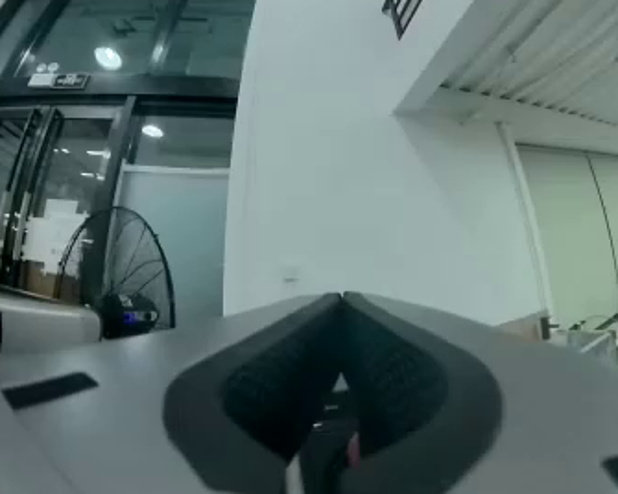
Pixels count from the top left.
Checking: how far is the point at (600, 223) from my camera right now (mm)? Roughly 2327 millimeters.
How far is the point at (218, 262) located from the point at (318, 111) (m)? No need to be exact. Just about 1.25 meters.
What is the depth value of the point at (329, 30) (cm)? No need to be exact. 188 centimeters or so.
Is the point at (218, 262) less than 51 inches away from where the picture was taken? No.
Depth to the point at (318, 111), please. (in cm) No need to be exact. That's 178 centimeters.
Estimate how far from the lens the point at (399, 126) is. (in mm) It's roughly 1857 millimeters from the lens.
